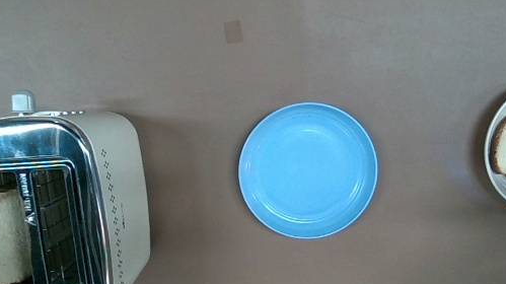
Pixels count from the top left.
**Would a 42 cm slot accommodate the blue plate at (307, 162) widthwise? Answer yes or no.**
Yes

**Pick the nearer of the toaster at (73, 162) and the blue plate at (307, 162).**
Closer: the toaster

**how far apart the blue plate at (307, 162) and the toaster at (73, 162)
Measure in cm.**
About 31.8 cm apart.

